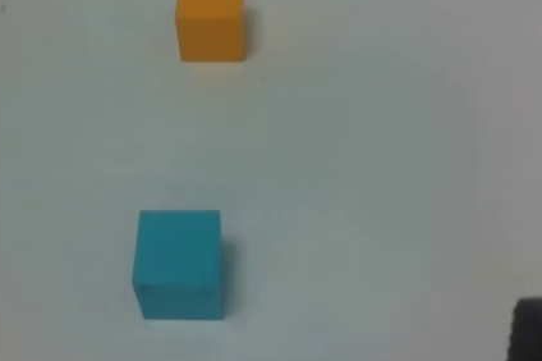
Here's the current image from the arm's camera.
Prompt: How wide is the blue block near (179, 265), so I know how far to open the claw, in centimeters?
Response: 4.2 cm

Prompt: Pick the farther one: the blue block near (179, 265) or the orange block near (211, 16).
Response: the orange block

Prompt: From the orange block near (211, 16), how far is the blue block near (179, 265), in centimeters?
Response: 17.8 cm

